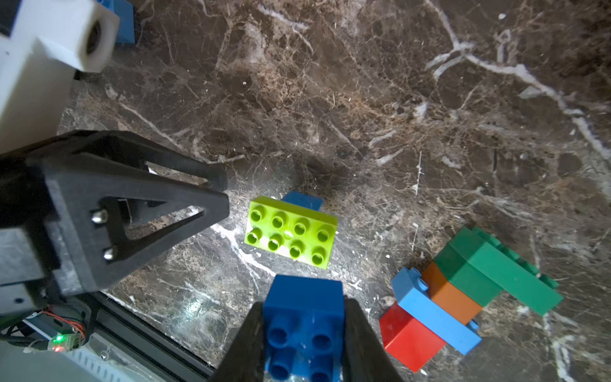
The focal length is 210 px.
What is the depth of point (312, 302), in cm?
8.5
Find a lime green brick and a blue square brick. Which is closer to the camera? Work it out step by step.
Lime green brick: at (291, 231), depth ≈ 15.1 cm
Blue square brick: at (306, 330), depth ≈ 8.1 cm
Compare the depths: 8.1 < 15.1
Closer: blue square brick
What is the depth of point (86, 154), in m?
0.111
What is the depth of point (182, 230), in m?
0.136
